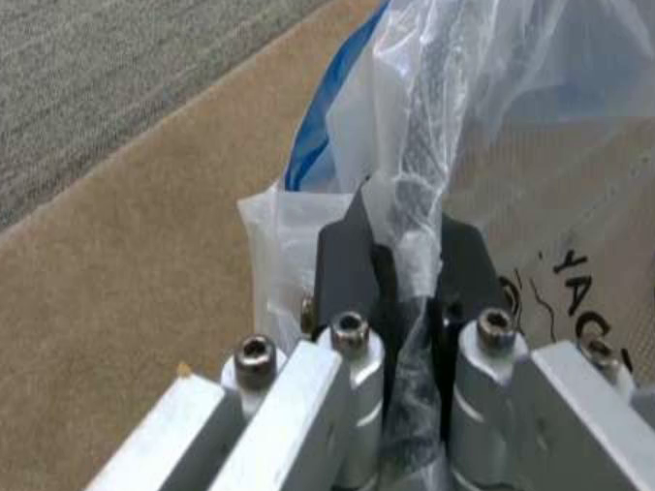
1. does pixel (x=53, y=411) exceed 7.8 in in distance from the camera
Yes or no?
Yes
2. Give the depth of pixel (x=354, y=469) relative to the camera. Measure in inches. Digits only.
3.9
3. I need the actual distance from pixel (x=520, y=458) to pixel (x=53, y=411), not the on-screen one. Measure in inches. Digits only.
16.8
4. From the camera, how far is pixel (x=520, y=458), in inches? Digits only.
3.6
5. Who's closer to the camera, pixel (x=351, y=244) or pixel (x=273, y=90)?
pixel (x=351, y=244)
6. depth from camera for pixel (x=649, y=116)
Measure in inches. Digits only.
7.5
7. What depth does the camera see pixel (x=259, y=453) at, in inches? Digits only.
2.8
